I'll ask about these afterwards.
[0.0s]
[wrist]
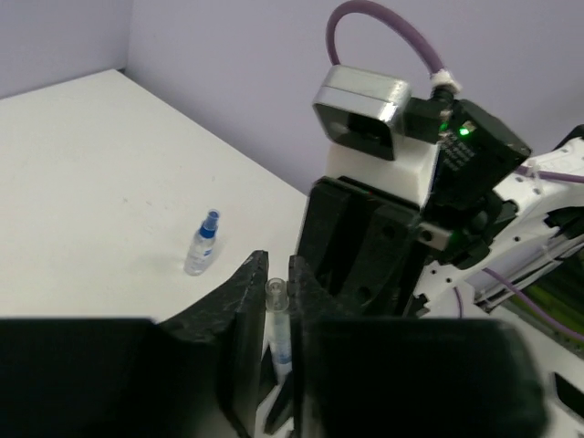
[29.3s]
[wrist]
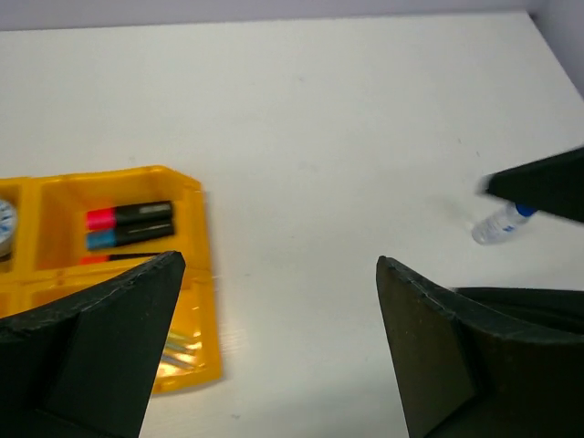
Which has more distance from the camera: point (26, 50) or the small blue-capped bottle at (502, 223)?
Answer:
Point (26, 50).
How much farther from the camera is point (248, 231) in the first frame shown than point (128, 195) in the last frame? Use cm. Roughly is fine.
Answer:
22 cm.
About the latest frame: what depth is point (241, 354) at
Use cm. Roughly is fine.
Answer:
42 cm.
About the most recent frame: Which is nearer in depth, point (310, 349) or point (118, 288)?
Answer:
Point (118, 288).
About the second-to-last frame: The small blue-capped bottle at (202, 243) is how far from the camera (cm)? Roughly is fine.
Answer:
50 cm.
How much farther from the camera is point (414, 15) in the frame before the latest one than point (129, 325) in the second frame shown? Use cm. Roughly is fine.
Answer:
47 cm.
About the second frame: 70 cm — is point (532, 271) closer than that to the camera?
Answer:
Yes.
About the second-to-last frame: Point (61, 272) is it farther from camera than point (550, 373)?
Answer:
No.
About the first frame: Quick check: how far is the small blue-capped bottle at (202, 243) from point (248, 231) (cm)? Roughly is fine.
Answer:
17 cm.
